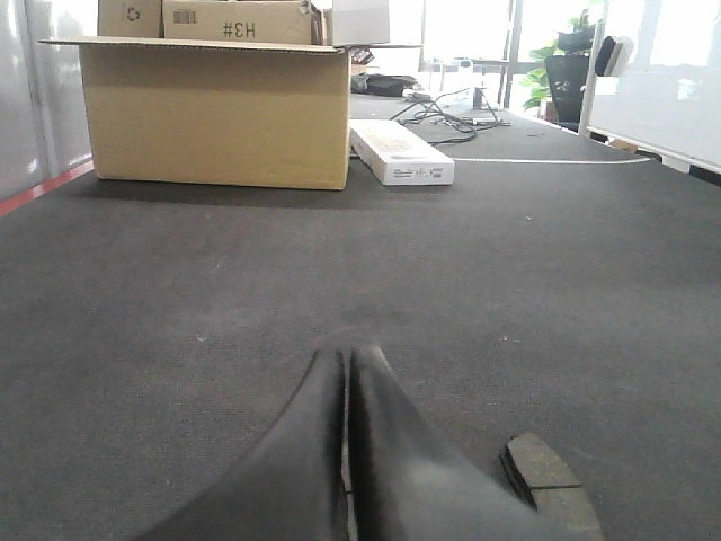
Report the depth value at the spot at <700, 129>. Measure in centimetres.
123.3 cm
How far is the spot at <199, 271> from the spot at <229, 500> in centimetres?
60.3 cm
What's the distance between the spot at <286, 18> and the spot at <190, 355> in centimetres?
65.6 cm
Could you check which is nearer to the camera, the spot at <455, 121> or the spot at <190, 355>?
The spot at <190, 355>
